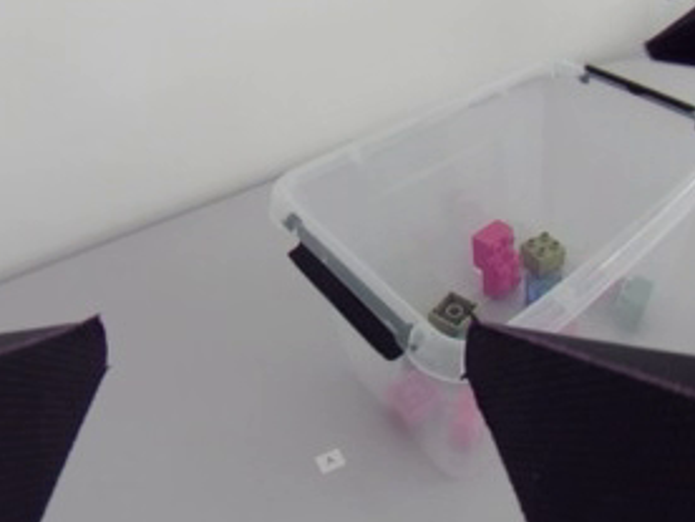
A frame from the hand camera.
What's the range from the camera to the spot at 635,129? about 39.7 centimeters
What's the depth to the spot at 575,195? about 47.8 centimeters
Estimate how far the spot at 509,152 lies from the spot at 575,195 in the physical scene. about 7.8 centimeters
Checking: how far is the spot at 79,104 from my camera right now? about 53.9 centimeters
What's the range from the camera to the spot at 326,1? about 59.9 centimeters
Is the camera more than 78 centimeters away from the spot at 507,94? no
